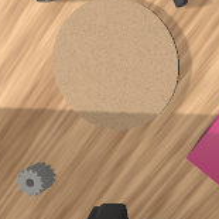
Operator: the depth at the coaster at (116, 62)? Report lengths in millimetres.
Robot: Estimated at 272 mm.
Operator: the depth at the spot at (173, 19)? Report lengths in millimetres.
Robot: Estimated at 254 mm.
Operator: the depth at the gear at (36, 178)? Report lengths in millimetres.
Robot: Estimated at 300 mm.
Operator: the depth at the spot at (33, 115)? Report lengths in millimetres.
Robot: Estimated at 313 mm.
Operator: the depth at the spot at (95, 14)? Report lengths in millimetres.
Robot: Estimated at 273 mm.
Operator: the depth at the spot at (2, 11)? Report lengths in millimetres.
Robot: Estimated at 307 mm.
